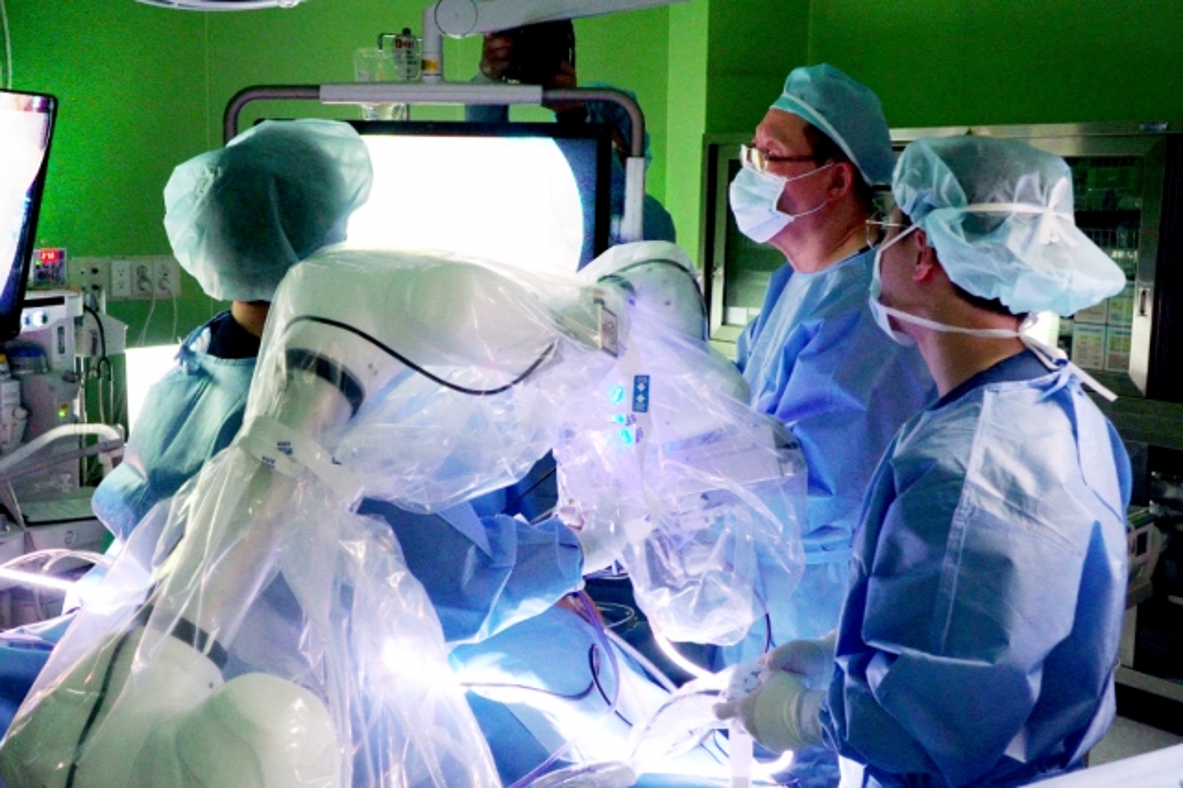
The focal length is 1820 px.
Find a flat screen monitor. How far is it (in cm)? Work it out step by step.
Location: (488, 191)
Endpoints: (374, 184), (609, 198)
Apparent span = √((609 − 374)² + (198 − 184)²) = 235 px
Real span ≈ 37.4 cm
Distance = focal length × real span / apparent span = 1820 × 37.4 / 235 = 289.7 cm
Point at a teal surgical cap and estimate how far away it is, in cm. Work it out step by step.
Location: (1004, 222)
Endpoints: (906, 148), (1102, 298)
Apparent span = √((1102 − 906)² + (298 − 148)²) = 247 px
Real span ≈ 30.4 cm
Distance = focal length × real span / apparent span = 1820 × 30.4 / 247 = 224.0 cm
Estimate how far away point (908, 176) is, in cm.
232.0
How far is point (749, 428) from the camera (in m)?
2.328
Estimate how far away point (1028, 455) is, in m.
2.092
